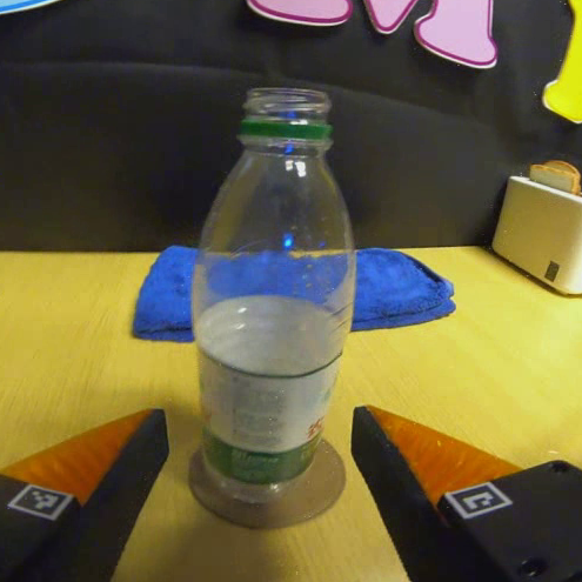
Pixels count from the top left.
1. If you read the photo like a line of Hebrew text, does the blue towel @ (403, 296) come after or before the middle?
before
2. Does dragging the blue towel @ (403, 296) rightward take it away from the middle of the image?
yes
